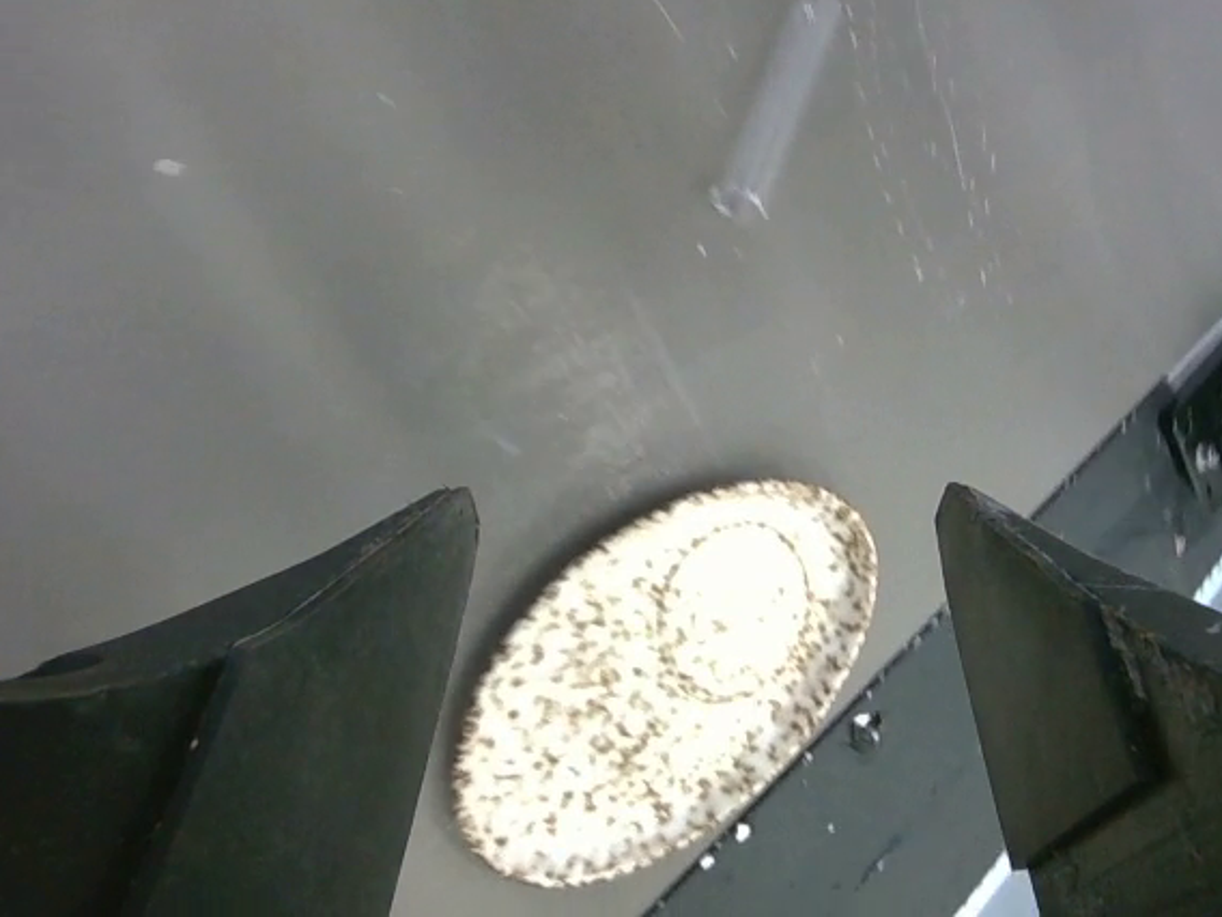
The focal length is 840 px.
est. length of the round speckled disc at pixel [683, 659]: 6.7 inches.
depth to the test tube at pixel [764, 140]: 12.9 inches.
